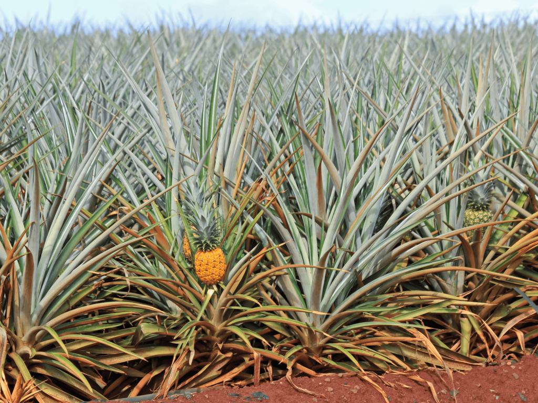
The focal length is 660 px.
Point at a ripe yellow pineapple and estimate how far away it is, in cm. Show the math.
Pixel: (205, 236)
Opposite edges: (195, 183), (214, 283)
Apparent size = sqrt((214 - 195)**2 + (283 - 183)**2) = 102 px
Physical size ~ 27.9 cm
Depth = focal length * physical size / apparent size = 660 * 27.9 / 102 = 180.5 cm
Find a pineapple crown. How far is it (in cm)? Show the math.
Pixel: (202, 216)
Opposite edges: (194, 181), (210, 250)
Apparent size = sqrt((210 - 194)**2 + (250 - 181)**2) = 71 px
Physical size ~ 19.6 cm
Depth = focal length * physical size / apparent size = 660 * 19.6 / 71 = 182.2 cm
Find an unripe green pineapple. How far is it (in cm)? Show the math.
Pixel: (478, 207)
Opposite edges: (468, 236), (489, 181)
Apparent size = sqrt((489 - 468)**2 + (236 - 181)**2) = 59 px
Physical size ~ 19.3 cm
Depth = focal length * physical size / apparent size = 660 * 19.3 / 59 = 215.9 cm
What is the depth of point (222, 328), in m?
1.89
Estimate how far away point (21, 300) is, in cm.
176.8
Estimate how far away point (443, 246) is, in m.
2.16
